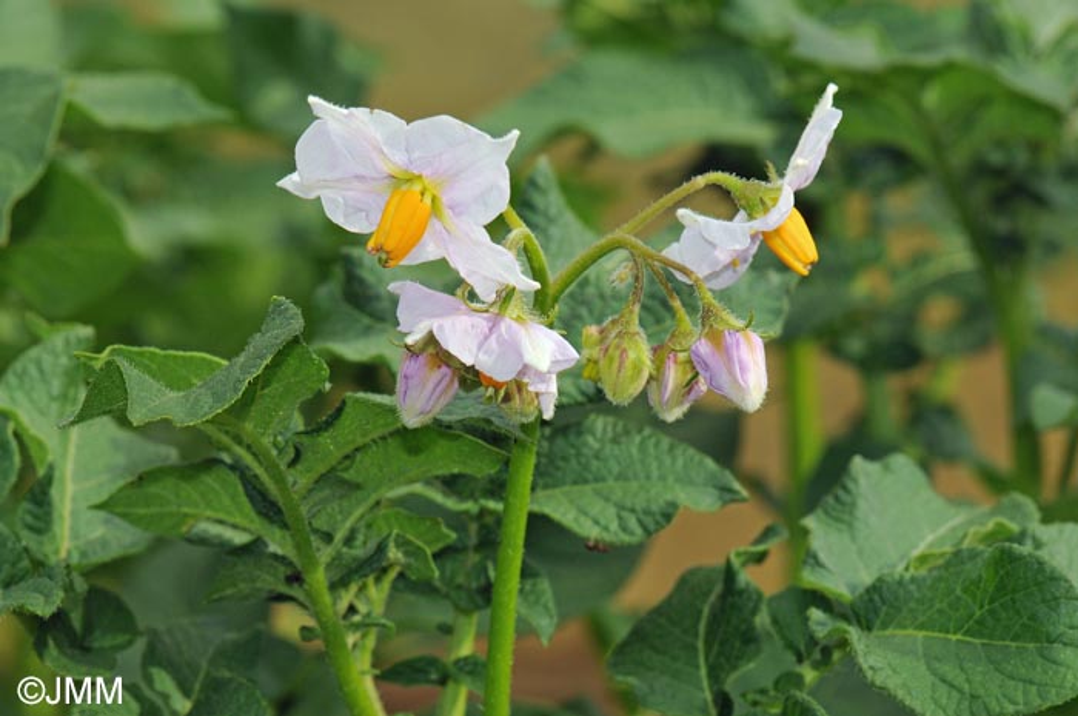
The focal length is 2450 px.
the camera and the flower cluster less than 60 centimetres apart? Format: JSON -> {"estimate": true}
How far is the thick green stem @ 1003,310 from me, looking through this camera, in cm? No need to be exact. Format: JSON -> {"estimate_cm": 43}
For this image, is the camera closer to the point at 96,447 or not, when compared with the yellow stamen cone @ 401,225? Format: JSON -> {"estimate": false}
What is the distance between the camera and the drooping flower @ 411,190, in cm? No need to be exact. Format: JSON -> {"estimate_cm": 27}
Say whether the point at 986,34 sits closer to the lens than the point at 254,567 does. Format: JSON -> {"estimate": false}
